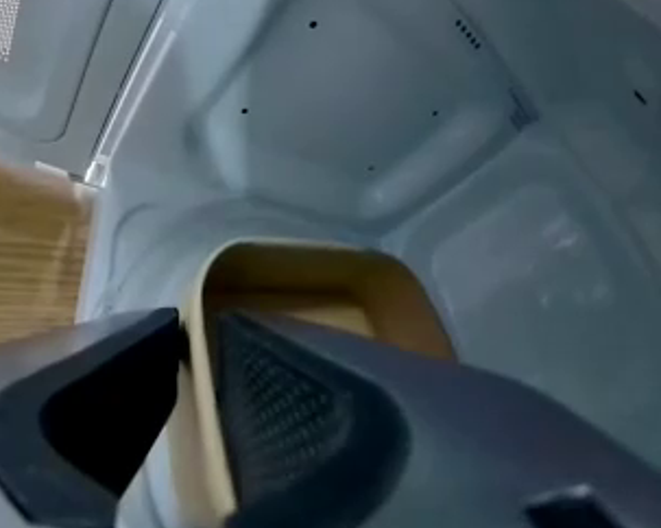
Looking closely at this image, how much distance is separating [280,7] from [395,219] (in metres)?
0.229

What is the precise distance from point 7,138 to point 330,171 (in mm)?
223

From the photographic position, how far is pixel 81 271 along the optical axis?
162 mm

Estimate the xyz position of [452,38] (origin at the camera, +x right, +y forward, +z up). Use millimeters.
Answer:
(76, 160, 114)

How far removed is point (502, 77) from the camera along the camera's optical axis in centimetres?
19.6

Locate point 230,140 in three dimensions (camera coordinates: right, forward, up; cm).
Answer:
(-5.7, 18.1, 7.2)

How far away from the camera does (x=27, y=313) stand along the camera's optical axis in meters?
0.137

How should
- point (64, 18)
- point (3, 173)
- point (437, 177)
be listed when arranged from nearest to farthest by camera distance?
point (64, 18) → point (3, 173) → point (437, 177)

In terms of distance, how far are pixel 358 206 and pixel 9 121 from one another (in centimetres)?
27.0

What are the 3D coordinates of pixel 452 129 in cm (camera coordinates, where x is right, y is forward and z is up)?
(9.7, 24.7, 9.4)

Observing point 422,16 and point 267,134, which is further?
point 267,134

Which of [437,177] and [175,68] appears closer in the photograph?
[175,68]

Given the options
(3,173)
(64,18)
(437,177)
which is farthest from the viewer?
(437,177)

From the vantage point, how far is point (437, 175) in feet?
0.935

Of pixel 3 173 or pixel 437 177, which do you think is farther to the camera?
pixel 437 177

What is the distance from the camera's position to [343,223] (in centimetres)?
29.3

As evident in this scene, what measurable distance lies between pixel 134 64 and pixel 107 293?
0.361 feet

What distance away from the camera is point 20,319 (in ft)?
0.441

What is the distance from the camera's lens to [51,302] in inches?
5.81

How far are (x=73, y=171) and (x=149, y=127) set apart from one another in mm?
69

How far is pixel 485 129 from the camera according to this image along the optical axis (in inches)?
9.80

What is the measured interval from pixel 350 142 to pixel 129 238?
6.24 inches

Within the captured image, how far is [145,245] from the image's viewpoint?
151mm
